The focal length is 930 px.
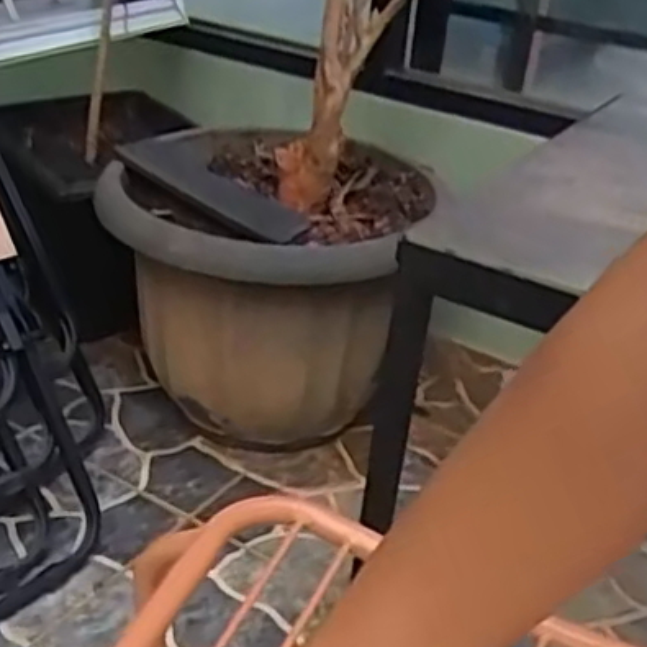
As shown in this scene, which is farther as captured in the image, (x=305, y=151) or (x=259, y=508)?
(x=305, y=151)

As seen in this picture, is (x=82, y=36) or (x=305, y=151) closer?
(x=305, y=151)

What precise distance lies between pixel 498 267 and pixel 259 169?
2.607ft

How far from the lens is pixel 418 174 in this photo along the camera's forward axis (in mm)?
1434

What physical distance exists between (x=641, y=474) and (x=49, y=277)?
118.0 cm

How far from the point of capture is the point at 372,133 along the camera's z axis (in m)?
1.54

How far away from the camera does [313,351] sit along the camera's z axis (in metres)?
1.25

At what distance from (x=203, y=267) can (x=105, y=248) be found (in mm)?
385

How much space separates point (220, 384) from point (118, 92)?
703 millimetres

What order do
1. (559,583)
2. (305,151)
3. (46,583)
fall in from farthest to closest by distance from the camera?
(305,151) > (46,583) > (559,583)

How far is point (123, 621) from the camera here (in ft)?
3.51

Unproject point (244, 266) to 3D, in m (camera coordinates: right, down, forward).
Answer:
(-0.095, -0.069, 1.128)

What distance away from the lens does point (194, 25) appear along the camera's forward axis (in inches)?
70.80

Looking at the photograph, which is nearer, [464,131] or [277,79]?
[464,131]

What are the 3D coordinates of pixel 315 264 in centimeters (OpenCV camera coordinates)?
(-1.0, -7.1, 113.9)

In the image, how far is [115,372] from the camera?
1.54 metres

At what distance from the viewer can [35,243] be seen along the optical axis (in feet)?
4.32

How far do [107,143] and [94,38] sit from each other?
0.17 m

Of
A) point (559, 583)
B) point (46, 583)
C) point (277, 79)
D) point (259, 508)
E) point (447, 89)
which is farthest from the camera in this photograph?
point (277, 79)

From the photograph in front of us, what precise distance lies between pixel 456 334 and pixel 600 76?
51.50 inches

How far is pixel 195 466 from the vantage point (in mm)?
1324

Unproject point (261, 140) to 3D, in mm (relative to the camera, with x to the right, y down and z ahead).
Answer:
(-100, -294, 1518)

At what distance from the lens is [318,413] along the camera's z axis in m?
1.37
